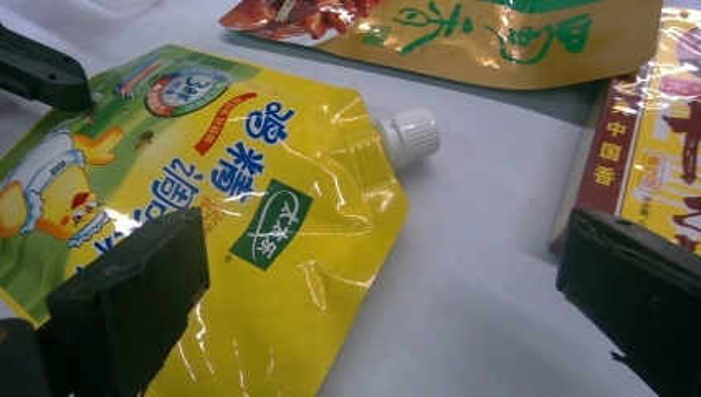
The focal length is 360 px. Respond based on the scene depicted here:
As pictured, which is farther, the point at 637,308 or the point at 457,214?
the point at 457,214

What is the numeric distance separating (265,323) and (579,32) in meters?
0.18

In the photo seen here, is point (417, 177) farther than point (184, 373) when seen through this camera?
Yes

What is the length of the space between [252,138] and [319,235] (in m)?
0.05

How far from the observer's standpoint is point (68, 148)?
16.3 centimetres

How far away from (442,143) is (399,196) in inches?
1.76

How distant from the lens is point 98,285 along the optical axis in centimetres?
5.5

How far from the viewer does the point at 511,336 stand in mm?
120

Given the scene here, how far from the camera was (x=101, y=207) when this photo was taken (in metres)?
0.14

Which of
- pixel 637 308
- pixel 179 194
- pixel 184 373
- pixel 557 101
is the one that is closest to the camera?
pixel 637 308

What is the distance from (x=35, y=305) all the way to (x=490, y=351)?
6.63 inches

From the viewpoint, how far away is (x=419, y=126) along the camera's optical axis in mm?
140

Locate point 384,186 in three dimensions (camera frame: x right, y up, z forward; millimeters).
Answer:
(13, 4, 136)

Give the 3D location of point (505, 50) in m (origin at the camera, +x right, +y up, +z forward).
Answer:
(0.077, 0.073, 0.178)

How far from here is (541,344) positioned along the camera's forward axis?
0.12m

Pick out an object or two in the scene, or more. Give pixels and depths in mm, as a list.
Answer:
- white screw cap (414, 134): 140 mm

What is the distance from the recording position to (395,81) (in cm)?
18.8

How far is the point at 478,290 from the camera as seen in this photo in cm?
12.9
